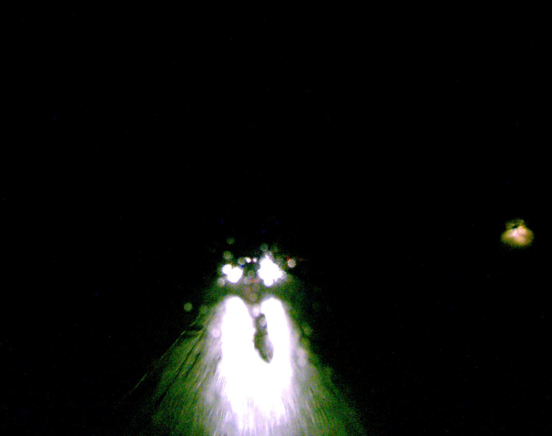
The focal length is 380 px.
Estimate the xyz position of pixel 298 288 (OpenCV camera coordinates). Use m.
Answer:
(1.05, 3.37, 18.15)

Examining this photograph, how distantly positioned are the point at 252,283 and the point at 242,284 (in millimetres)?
423

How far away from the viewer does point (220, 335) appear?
7893 millimetres

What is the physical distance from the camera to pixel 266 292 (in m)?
16.7

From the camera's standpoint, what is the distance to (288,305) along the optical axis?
12296 millimetres

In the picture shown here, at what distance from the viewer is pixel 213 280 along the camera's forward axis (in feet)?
80.6

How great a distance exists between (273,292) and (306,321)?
742 cm

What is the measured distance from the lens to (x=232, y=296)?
15233 millimetres

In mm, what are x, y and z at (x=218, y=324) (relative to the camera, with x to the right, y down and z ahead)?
(-1419, 2603, 9079)

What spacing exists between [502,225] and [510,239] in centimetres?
282

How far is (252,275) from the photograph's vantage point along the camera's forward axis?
16.7 metres

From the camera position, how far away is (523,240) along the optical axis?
235 feet

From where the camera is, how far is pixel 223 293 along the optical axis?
1625 cm

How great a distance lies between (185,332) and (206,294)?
810cm

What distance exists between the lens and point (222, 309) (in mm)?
11502

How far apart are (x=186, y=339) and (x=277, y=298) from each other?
7.19 meters

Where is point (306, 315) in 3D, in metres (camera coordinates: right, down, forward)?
(0.80, 2.64, 10.25)
